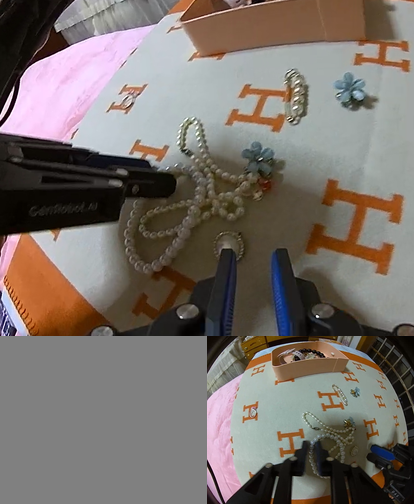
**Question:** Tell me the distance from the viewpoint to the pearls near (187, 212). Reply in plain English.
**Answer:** Roughly 179 mm from the viewpoint.

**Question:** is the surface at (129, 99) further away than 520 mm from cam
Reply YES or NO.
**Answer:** NO

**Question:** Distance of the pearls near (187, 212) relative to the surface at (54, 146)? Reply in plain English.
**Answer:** I get 104 mm.

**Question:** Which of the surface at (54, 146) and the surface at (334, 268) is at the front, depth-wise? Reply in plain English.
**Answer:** I'd say the surface at (334, 268).

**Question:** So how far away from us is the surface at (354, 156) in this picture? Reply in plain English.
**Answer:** Maybe 151 mm.

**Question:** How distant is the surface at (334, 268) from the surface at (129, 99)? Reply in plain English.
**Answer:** I get 270 mm.

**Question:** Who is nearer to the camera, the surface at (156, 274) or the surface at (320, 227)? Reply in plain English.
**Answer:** The surface at (320, 227) is nearer the lens.

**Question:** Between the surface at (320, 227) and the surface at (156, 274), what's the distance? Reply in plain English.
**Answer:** Looks like 106 mm.

